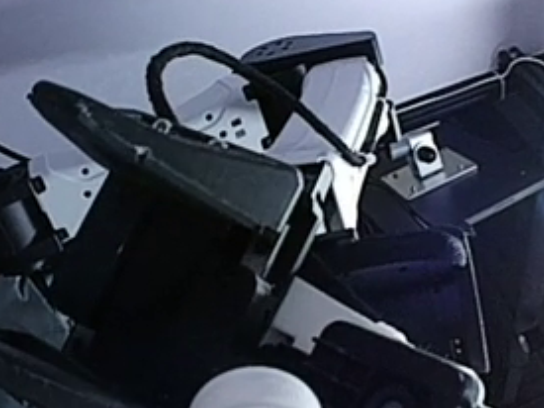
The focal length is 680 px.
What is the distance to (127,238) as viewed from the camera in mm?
209

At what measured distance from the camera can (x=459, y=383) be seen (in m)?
0.157

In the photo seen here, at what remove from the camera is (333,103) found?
0.475 metres

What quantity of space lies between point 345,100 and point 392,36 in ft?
1.225

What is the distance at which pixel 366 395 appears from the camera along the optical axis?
0.554 ft

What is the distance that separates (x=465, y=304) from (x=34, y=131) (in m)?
0.629

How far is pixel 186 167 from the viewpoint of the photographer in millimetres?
167

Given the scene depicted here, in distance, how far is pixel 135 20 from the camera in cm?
70.1

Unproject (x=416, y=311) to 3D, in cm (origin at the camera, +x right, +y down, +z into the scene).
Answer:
(5.5, 4.1, 25.4)

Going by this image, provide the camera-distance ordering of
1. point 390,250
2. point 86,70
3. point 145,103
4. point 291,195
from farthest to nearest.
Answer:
point 145,103 → point 86,70 → point 390,250 → point 291,195

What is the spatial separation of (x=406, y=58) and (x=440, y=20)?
0.214ft

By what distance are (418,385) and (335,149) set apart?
25.4cm

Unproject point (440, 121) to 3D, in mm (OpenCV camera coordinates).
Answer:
(235, -114, 924)

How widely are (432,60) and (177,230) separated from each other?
2.336ft

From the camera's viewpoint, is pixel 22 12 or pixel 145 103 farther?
pixel 145 103

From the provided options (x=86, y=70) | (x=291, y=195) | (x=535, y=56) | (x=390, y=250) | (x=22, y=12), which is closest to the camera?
(x=291, y=195)

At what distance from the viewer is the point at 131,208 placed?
0.211m

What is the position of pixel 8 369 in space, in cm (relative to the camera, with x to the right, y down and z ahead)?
(-6.1, 3.9, 14.7)

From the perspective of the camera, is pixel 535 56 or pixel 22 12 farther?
pixel 535 56

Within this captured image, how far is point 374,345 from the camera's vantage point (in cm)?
17.4

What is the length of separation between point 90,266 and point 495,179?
0.738m

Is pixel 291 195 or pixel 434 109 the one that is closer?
pixel 291 195

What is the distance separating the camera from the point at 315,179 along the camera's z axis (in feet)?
1.150
